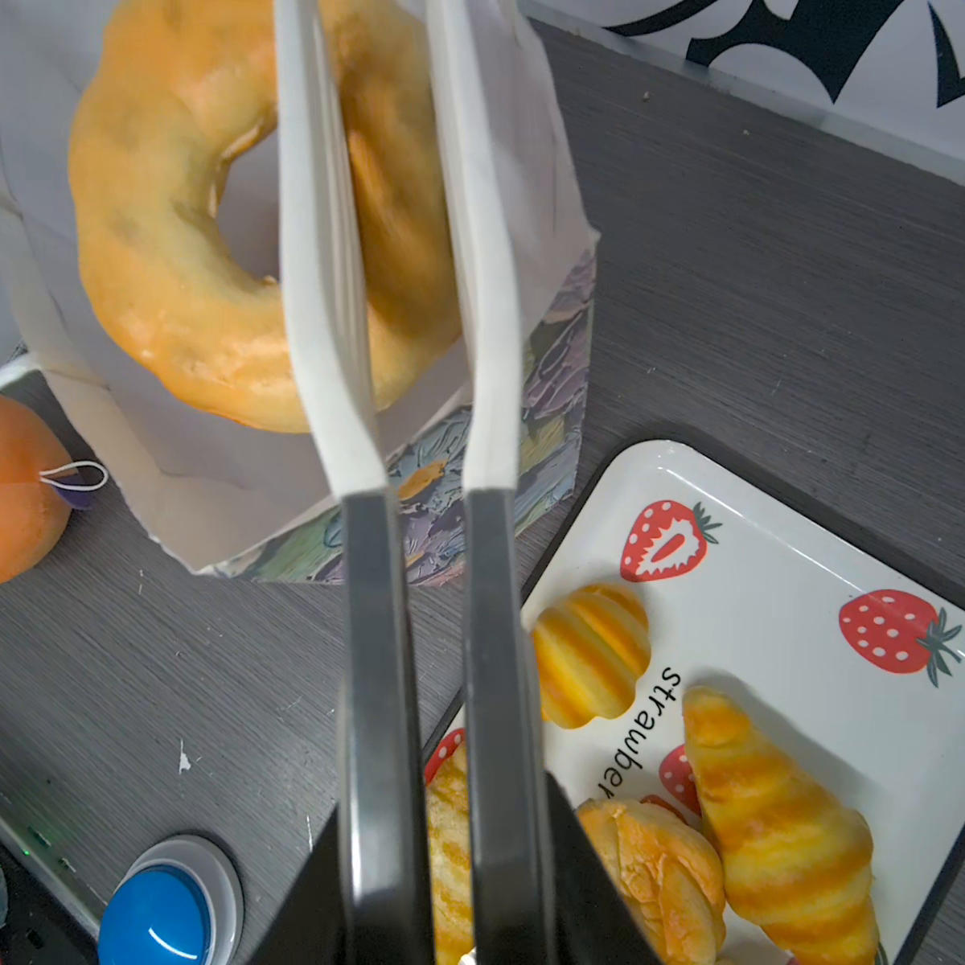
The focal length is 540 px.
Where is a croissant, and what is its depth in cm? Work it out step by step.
Position in the image: (797, 846)
Opposite edges: (717, 843), (847, 807)
Apparent size = √((847 − 717)² + (843 − 807)²) = 135 px
Actual size ≈ 6.8 cm
Depth = focal length × actual size / apparent size = 540 × 6.8 / 135 = 27.2 cm
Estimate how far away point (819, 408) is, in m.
0.360
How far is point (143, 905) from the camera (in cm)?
33.3
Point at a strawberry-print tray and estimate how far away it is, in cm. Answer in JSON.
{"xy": [861, 658], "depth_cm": 32.5}
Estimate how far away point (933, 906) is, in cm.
28.9
